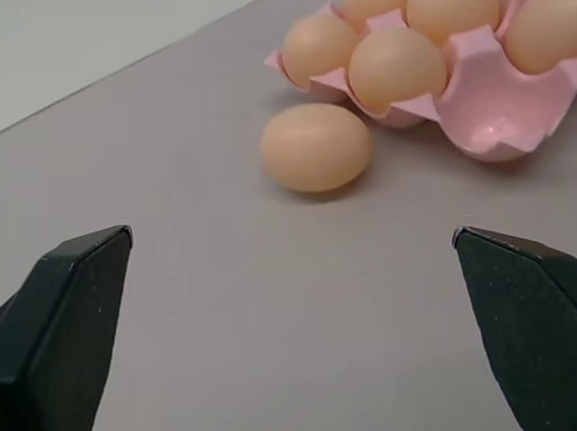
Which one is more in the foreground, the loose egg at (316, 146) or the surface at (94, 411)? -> surface at (94, 411)
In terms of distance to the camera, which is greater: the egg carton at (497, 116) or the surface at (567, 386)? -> egg carton at (497, 116)
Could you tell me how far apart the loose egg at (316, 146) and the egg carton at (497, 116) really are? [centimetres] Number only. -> 8.1
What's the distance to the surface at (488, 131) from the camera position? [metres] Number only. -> 0.220
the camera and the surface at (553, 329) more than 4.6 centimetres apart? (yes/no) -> Yes.
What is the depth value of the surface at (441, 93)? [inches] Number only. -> 8.7
